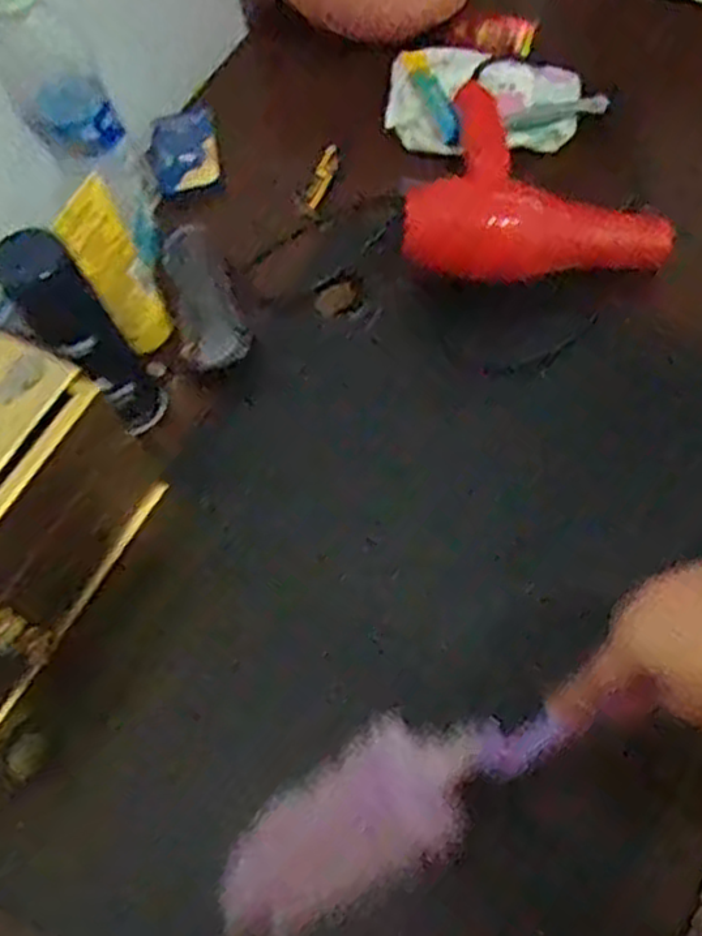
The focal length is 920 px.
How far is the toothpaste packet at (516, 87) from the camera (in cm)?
85.6
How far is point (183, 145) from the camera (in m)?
0.852
